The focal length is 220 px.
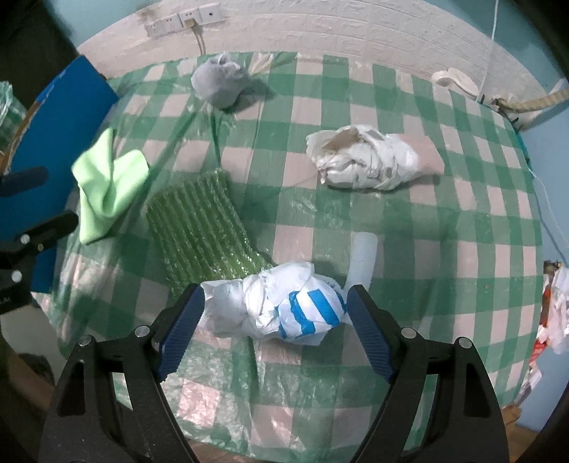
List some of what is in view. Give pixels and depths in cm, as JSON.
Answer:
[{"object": "table", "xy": [462, 221], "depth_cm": 15.6}]

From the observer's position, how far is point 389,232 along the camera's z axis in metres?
0.16

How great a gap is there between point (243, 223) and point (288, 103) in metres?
0.13

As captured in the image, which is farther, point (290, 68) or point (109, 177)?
point (290, 68)

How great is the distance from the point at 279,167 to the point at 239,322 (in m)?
0.13

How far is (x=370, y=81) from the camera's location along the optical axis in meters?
0.19

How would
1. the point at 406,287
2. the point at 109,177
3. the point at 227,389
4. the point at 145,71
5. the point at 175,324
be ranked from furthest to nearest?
the point at 145,71 > the point at 109,177 > the point at 406,287 > the point at 227,389 > the point at 175,324

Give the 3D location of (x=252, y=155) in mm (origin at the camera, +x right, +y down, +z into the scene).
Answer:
(-21, -68, 189)

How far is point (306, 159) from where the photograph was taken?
0.608 ft

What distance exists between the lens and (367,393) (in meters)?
0.12

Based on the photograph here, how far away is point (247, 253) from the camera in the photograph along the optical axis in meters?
0.16

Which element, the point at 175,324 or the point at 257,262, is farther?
the point at 257,262

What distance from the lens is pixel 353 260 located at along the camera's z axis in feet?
0.51

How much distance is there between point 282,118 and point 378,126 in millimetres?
98

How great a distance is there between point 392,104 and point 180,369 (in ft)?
1.06

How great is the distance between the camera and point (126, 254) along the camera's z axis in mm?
167

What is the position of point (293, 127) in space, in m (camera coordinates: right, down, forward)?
(0.018, -0.098, 0.192)

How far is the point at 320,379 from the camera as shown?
130 mm
